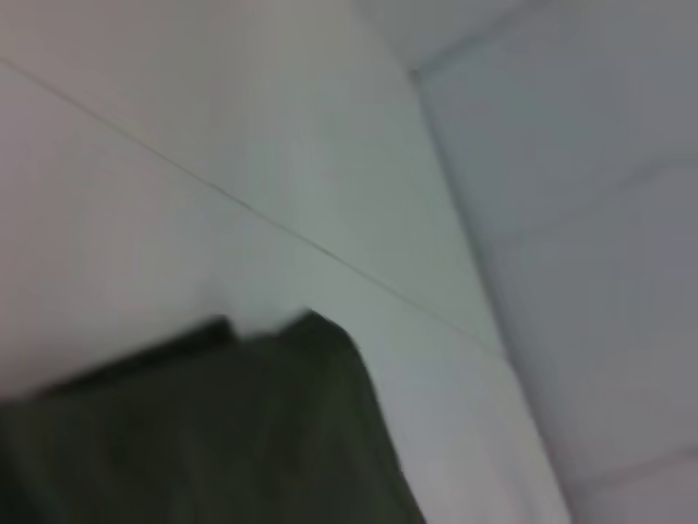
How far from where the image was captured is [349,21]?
3.387 ft

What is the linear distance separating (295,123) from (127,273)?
1.090ft

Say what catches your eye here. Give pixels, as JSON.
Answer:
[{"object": "shirt", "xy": [219, 438]}]

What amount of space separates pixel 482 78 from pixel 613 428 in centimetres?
63.7

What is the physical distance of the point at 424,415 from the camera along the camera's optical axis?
603 mm

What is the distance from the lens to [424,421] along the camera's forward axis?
59.7cm

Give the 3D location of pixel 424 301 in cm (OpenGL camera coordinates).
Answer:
(9.3, -4.0, -74.6)

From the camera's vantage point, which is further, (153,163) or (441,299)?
(441,299)

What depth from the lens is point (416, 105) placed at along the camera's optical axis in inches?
45.95

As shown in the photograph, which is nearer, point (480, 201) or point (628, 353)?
point (628, 353)

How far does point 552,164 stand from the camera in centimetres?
106.1

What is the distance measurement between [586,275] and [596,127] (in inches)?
9.47

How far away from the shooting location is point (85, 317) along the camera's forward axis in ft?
1.046

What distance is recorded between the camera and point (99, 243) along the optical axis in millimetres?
349

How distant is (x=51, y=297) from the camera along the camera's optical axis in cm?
30.8

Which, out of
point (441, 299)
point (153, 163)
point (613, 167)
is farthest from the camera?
point (613, 167)

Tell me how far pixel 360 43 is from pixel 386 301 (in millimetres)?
532

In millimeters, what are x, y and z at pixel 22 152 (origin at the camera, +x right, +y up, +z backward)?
(-158, 56, -332)
